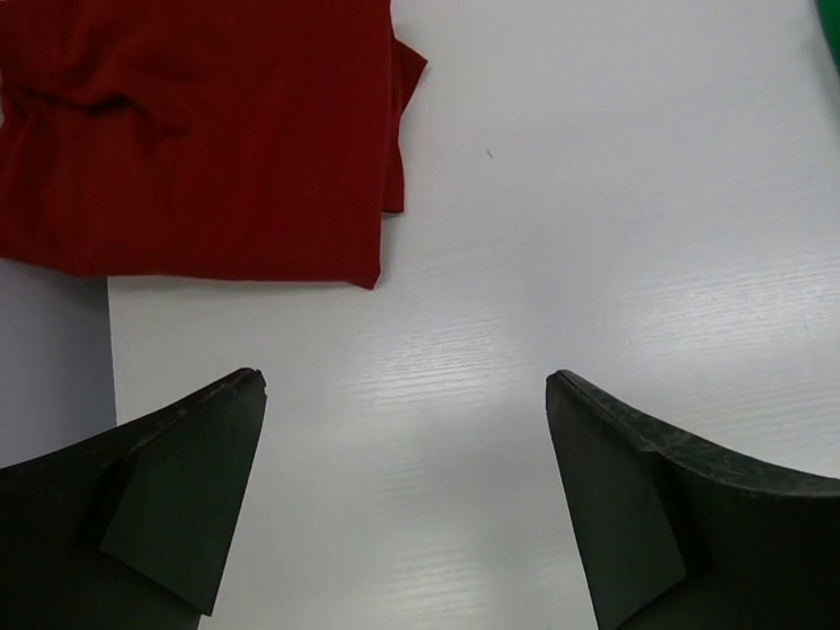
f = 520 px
Straight-line range from the fingertips to the cloth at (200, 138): 23 cm.
